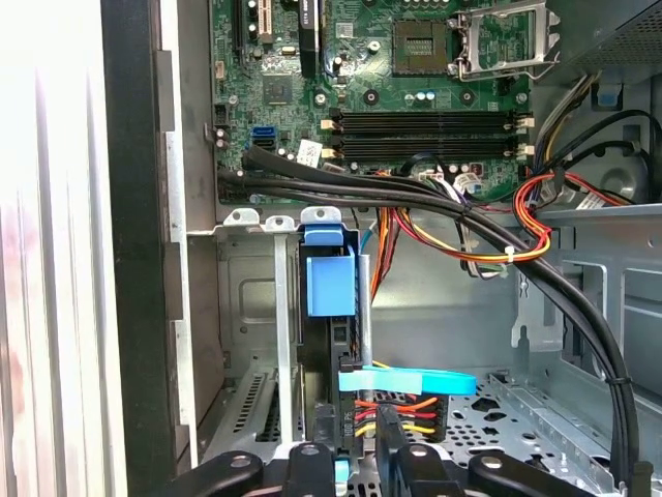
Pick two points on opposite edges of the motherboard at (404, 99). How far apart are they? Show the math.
Actual size ~ 24.3 cm
Endpoints: (214, 99), (528, 99)
Apparent size = 528 - 214 = 314 px
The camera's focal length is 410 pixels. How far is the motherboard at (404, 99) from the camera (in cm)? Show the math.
Distance from the camera = focal length * actual size / apparent size = 410 * 24.3 / 314 = 31.7 cm
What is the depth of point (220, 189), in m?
0.304
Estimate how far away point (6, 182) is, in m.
0.324
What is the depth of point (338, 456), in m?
0.186
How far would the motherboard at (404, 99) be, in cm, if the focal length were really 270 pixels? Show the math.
Distance from the camera = focal length * actual size / apparent size = 270 * 24.3 / 314 = 20.9 cm
